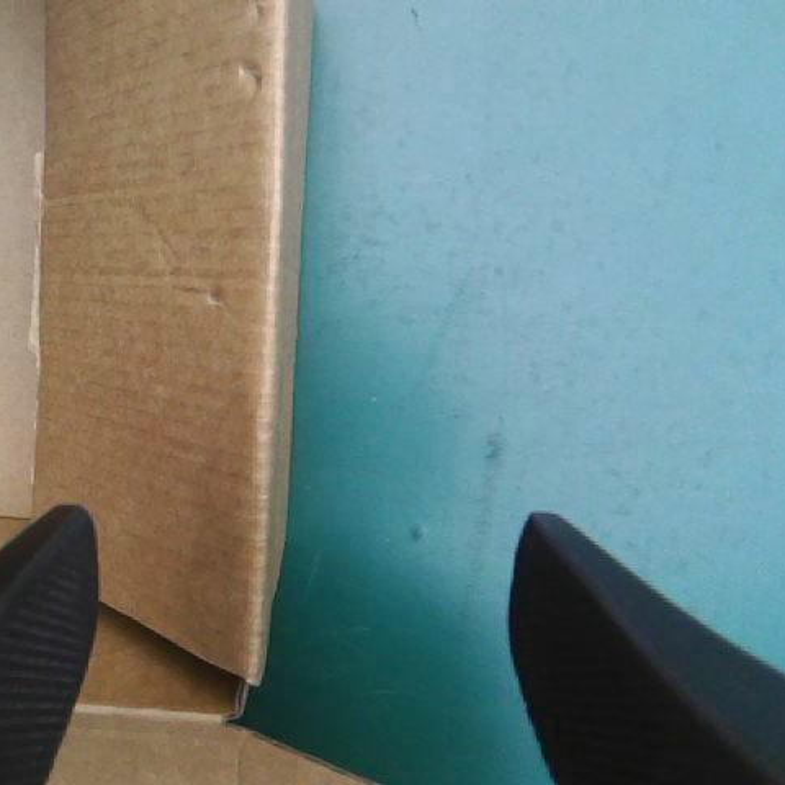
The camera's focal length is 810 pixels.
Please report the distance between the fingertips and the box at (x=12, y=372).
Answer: 17.9 centimetres in a straight line.
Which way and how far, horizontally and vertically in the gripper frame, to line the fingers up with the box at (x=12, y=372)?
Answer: Shift 9.6 centimetres left and 2.8 centimetres down.
